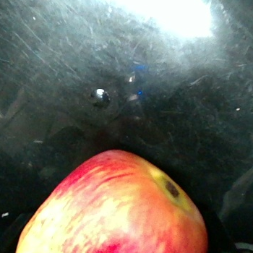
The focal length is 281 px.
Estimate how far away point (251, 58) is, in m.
0.13
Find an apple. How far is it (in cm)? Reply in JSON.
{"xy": [114, 225], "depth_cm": 9.6}
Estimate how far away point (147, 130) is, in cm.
13.8
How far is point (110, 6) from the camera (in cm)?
12.6
